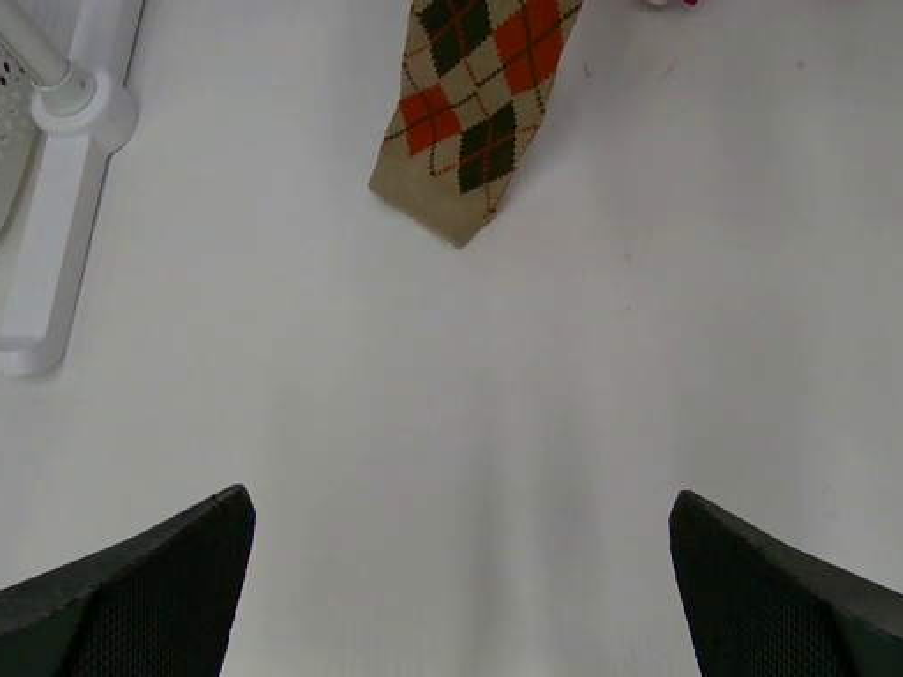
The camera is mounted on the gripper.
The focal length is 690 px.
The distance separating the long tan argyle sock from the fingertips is 0.257 m.
